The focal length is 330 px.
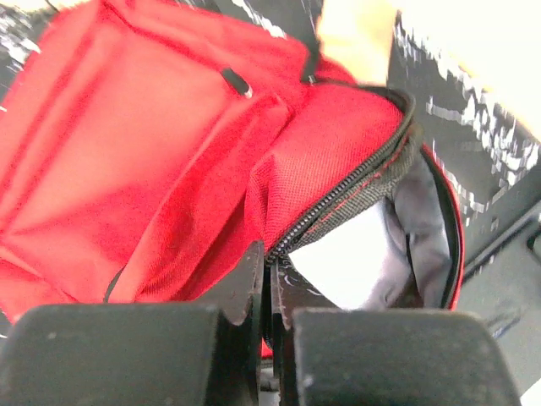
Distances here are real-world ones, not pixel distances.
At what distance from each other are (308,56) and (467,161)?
199 millimetres

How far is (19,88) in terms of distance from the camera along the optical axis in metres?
0.297

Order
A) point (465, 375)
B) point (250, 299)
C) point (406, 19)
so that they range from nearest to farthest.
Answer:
point (465, 375)
point (250, 299)
point (406, 19)

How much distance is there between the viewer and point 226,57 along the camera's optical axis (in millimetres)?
312

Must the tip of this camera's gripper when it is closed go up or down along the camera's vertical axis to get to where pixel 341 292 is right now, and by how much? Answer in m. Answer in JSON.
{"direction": "down", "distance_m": 0.059}

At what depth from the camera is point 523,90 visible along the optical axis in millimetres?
351

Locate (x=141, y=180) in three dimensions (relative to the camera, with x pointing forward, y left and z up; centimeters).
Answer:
(30.6, 12.1, 2.4)

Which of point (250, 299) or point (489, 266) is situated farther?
point (489, 266)

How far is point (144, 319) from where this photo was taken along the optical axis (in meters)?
0.034

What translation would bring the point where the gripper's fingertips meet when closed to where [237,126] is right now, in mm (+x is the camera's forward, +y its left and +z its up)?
(150, 29, 91)

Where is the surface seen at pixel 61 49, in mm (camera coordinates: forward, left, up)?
(296, 191, 142)

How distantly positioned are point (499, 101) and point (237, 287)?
0.387 m

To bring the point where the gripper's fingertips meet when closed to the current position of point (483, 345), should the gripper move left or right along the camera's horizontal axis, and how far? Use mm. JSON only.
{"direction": "right", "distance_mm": 23}

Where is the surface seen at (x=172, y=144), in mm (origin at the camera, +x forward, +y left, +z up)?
(307, 92, 58)

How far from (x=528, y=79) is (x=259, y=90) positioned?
11.54 inches

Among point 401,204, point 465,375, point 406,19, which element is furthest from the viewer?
point 406,19

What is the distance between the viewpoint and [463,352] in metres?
0.032

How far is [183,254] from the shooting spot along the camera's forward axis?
0.297 meters

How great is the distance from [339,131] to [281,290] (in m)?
0.090

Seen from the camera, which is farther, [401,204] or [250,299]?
[401,204]

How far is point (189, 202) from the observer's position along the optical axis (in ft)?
0.974

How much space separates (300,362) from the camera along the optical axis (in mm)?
33

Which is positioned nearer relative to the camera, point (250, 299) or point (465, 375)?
point (465, 375)

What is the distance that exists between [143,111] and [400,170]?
0.252 metres

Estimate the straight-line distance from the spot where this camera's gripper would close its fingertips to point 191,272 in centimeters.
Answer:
16.9

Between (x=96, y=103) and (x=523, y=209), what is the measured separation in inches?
17.60

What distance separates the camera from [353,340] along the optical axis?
0.032 meters
